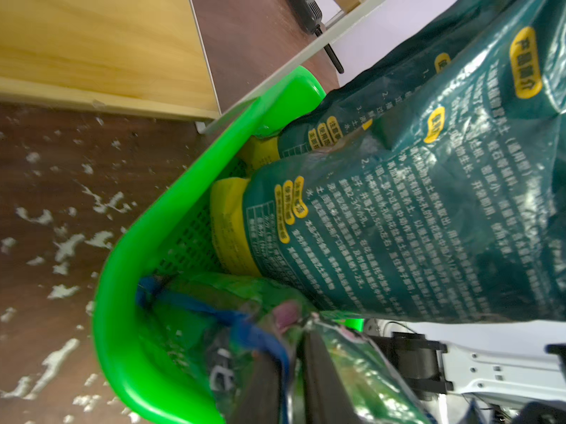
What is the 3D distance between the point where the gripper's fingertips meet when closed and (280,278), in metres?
0.085

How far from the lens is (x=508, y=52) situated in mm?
108

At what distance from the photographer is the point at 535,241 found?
0.398 ft

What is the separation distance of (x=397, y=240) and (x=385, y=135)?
5.8 cm

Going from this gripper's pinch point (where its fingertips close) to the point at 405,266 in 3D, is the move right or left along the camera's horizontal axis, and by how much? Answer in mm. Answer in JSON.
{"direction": "right", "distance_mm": 74}

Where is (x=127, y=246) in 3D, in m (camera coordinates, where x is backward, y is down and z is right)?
(-0.128, 0.017, -0.082)

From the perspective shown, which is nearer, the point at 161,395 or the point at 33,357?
the point at 161,395

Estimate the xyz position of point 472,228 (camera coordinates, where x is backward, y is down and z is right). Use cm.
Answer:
(-13.0, 0.9, 10.5)

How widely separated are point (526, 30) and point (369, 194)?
97mm

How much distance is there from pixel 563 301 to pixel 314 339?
0.151 m

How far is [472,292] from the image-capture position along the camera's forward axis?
0.141m

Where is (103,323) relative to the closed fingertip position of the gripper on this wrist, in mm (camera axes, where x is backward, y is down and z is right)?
(-17, -1, -86)

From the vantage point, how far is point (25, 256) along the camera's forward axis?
166 mm

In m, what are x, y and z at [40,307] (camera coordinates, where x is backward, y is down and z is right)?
(-0.167, 0.061, -0.165)

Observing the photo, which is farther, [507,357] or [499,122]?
[507,357]

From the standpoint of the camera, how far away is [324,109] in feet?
0.722

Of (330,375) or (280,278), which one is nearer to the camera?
(330,375)

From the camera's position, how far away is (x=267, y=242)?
17.6cm

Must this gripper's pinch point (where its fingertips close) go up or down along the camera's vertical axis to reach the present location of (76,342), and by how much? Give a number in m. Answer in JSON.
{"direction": "down", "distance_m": 0.039}

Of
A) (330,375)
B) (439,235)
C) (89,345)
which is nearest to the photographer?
(330,375)

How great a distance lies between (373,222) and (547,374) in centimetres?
37.5

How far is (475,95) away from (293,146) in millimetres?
150

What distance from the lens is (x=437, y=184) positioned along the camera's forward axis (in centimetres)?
12.8

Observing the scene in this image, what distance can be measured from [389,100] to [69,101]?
0.774 ft

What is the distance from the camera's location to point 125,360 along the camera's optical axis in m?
0.120

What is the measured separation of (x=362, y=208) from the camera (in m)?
0.142

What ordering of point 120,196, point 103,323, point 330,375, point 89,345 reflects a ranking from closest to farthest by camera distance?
point 330,375, point 103,323, point 89,345, point 120,196
